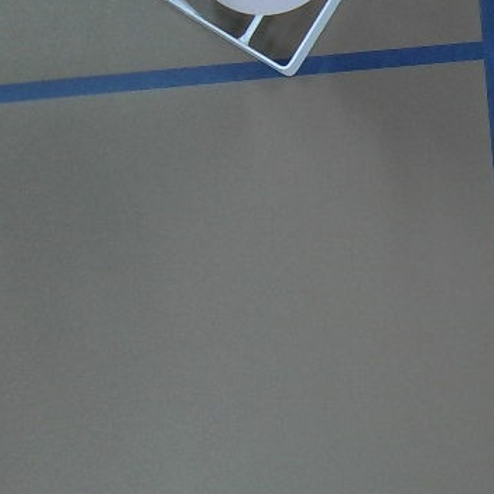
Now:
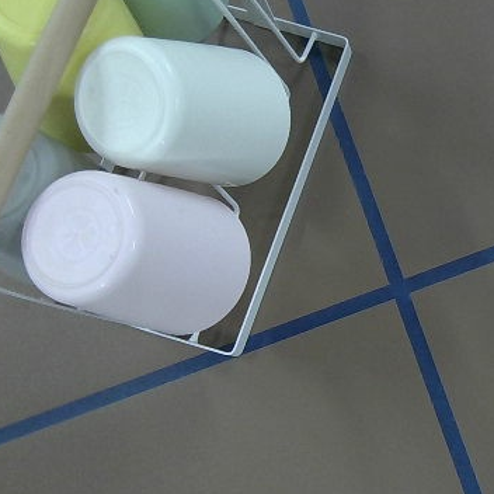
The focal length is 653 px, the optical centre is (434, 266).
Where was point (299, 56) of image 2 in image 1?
out of view
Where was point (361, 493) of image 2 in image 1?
[394, 261]
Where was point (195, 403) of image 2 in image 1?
[231, 116]
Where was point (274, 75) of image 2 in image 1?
out of view
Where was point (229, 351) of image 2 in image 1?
[282, 65]
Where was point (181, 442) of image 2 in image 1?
[207, 155]
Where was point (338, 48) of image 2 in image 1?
out of view
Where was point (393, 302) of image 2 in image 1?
[481, 62]
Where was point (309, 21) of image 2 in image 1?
out of view
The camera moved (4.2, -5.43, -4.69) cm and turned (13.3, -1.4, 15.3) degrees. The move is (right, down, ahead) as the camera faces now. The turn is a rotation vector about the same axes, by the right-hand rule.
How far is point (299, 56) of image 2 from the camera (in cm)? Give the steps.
In image 1: out of view, so can't triangulate
Depth ~ 45.8 cm
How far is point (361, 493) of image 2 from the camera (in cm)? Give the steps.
In image 1: (394, 261)
Lens distortion: small
Without the rotation = (394, 261) rotated by (-13.3, 1.4, -15.3) degrees = (430, 422)
Parallax in y = 422 - 493 = -71 px
Pixels from centre = 422 - 266 = 156 px
Depth = (focal length * move down - pixels from centre * move ahead) / parallax = (653 * (-5.43) - 156 * (-4.69)) / (-71) = (-3545.79 - (-731.64)) / (-71) = -2814.15 / (-71) = 39.6 cm
